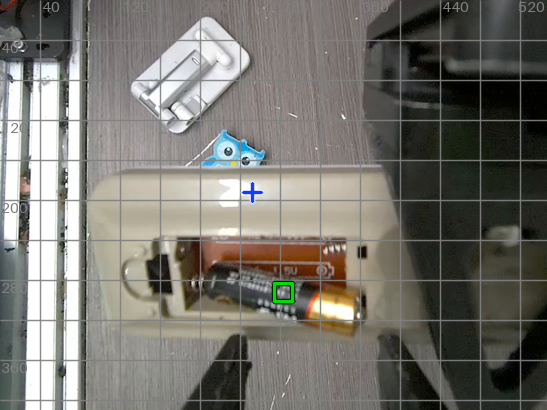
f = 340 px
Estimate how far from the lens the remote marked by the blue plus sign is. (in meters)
0.087
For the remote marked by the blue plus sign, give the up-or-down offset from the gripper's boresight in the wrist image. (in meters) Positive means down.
-0.041
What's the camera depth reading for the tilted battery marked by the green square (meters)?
0.090
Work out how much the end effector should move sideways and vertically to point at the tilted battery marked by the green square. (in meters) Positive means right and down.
[-0.008, -0.017]
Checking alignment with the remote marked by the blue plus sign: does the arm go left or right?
left
